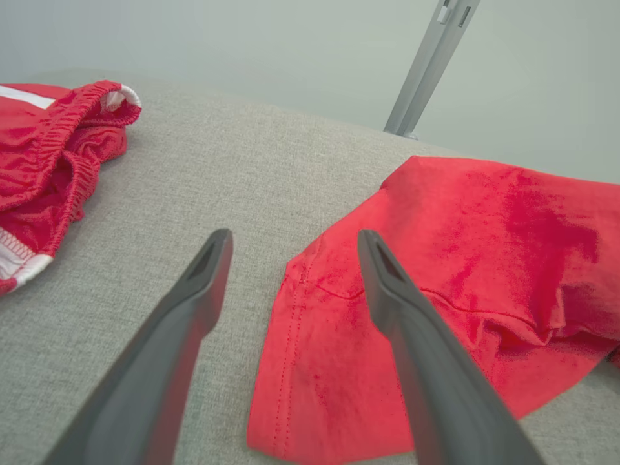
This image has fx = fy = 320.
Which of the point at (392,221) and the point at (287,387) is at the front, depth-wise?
the point at (287,387)

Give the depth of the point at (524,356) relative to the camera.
7.6 inches

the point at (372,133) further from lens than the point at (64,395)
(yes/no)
yes

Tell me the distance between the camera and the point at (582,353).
7.6 inches

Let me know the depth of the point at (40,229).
6.6 inches

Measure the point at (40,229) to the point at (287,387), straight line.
6.5 inches

